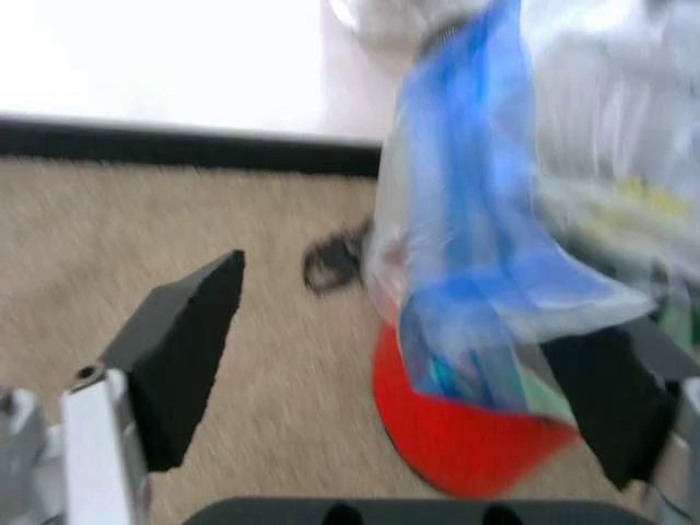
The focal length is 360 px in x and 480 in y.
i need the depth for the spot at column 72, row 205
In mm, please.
Approximately 456 mm.
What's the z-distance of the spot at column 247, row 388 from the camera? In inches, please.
I'd say 14.5 in.
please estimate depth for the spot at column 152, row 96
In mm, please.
Close to 465 mm.
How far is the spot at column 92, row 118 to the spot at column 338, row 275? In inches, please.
Close to 14.3 in.
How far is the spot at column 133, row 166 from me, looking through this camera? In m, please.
Roughly 0.507 m from the viewpoint.
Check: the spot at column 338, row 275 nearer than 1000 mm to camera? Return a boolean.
True
